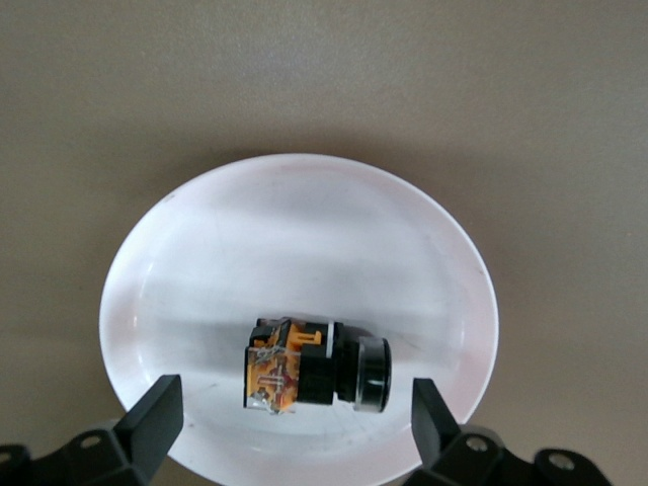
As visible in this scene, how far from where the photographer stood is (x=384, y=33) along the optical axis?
158 millimetres

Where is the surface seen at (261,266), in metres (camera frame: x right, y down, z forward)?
(-0.031, 0.010, 0.188)

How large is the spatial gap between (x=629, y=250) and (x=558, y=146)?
67 mm

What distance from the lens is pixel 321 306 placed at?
196mm

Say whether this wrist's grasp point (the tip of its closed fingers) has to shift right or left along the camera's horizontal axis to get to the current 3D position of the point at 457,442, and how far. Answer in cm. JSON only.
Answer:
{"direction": "right", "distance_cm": 4.6}

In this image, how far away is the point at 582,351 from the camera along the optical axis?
20.9 cm

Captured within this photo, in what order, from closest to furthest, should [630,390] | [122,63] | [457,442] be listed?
[457,442] < [122,63] < [630,390]

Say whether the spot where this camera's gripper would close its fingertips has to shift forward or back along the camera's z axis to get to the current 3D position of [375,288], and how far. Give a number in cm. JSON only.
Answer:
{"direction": "forward", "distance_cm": 2.9}

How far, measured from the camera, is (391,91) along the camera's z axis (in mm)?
166

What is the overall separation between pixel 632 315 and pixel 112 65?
10.81 inches

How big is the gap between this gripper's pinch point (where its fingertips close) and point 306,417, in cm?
6.4

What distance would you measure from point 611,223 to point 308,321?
154 mm

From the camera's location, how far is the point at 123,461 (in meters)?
0.10

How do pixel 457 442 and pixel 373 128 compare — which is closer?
pixel 457 442

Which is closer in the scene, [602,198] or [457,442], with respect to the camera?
[457,442]

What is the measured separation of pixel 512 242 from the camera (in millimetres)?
188

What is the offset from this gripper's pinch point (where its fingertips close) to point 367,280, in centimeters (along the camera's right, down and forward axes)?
(3.1, -4.2, 2.7)

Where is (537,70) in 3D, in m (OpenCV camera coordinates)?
(0.089, -0.074, 0.164)

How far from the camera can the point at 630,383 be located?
0.22 metres

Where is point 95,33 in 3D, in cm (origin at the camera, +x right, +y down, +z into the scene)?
(-9.3, -8.5, 15.6)

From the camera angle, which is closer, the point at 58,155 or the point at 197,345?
the point at 58,155

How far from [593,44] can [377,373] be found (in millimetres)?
167

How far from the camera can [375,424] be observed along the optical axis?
218 millimetres

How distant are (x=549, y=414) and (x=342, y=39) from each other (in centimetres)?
22.6

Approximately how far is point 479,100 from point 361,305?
108 millimetres

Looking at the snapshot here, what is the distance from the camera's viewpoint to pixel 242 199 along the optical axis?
0.17 metres

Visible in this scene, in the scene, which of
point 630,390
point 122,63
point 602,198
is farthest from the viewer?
point 630,390
